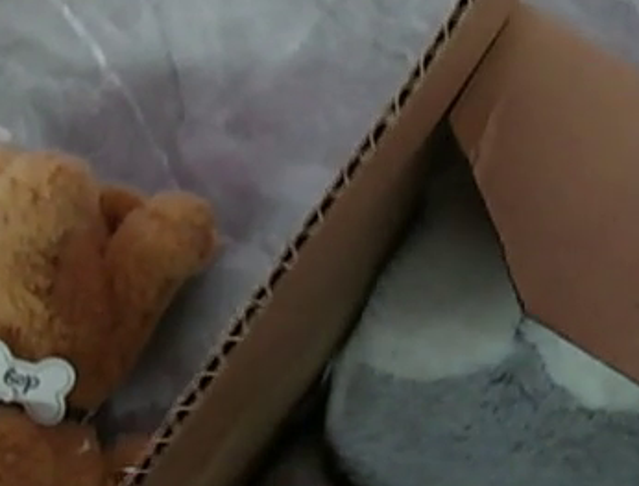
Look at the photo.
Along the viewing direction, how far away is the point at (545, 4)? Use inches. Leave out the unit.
17.5
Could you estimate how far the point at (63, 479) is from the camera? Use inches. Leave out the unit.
14.2
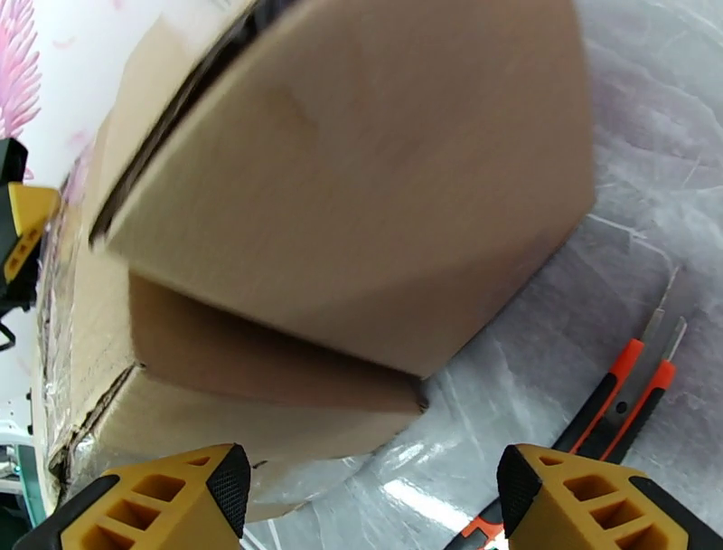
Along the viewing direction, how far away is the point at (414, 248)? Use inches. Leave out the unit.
4.4
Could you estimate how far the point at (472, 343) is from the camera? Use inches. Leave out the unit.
7.5
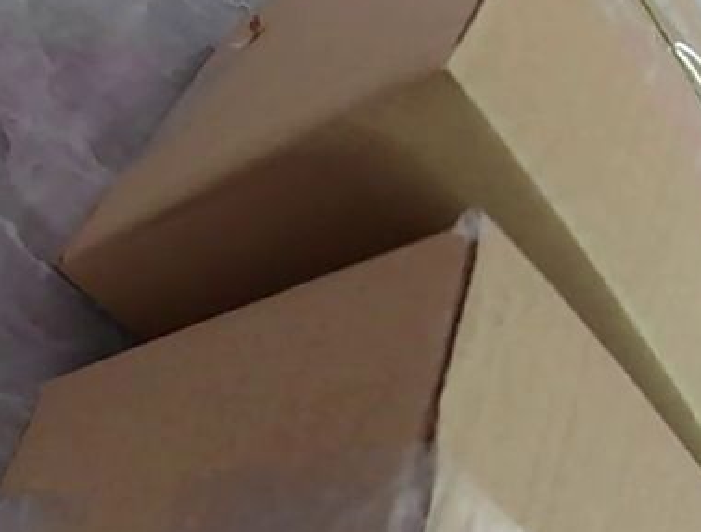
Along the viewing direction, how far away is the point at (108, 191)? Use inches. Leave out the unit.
9.8
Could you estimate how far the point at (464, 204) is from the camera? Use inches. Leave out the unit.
5.3
